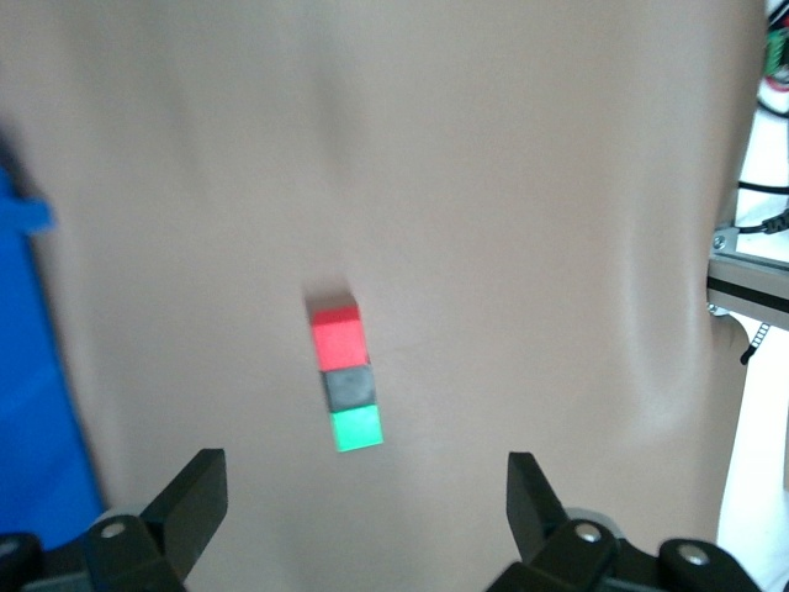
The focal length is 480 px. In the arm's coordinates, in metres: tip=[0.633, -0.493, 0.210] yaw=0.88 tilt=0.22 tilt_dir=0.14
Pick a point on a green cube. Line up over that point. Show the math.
Green cube: pixel (358, 426)
Where the gripper would land: (338, 317)
Offset right in the picture ≈ 0.012 m
Offset up in the picture ≈ -0.096 m
Picture right, in the arm's axes = (cos(yaw), sin(yaw)) = (cos(0.88), sin(0.88)) = (0.637, 0.771)
Picture up, in the arm's axes = (-sin(yaw), cos(yaw)) = (-0.771, 0.637)
Move = offset right * picture right + offset up * picture up = 0.012 * (0.637, 0.771) + (-0.096) * (-0.771, 0.637) = (0.082, -0.052) m
Goal = tip + move = (0.633, -0.493) + (0.082, -0.052) = (0.715, -0.545) m
Length of the move = sqrt(0.082^2 + (-0.052)^2) = 0.097 m
Lined up before the move (within 0.02 m)? 0.097 >= 0.02, so no
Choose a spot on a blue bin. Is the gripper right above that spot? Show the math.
Blue bin: pixel (44, 444)
Where the gripper would land: (338, 317)
Offset right in the picture ≈ -0.198 m
Offset up in the picture ≈ -0.064 m
Picture right, in the arm's axes = (cos(yaw), sin(yaw)) = (cos(0.88), sin(0.88)) = (0.637, 0.771)
Picture up, in the arm's axes = (-sin(yaw), cos(yaw)) = (-0.771, 0.637)
Move = offset right * picture right + offset up * picture up = -0.198 * (0.637, 0.771) + (-0.064) * (-0.771, 0.637) = (-0.077, -0.193) m
Goal = tip + move = (0.633, -0.493) + (-0.077, -0.193) = (0.556, -0.686) m
Length of the move = sqrt((-0.077)^2 + (-0.193)^2) = 0.208 m
Lined up (within 0.02 m)? 0.208 >= 0.02, so no
